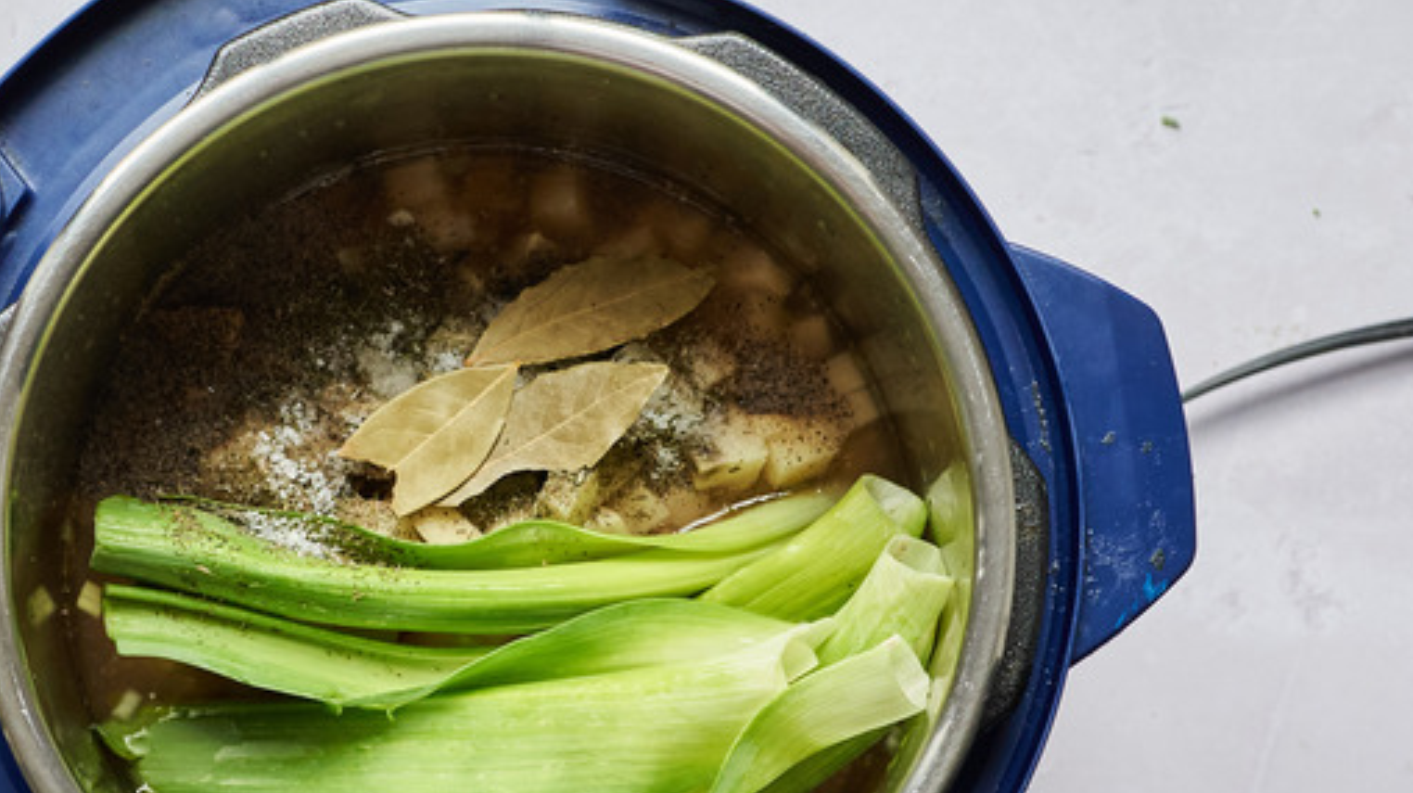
Can you tell how far the bay leaf seen at (591, 310) is from the camera?

0.509 m.

Looking at this photo, what's the depth of the point at (1058, 555)?

0.469 m.

Give me the depth of the point at (546, 146).

0.520 m.

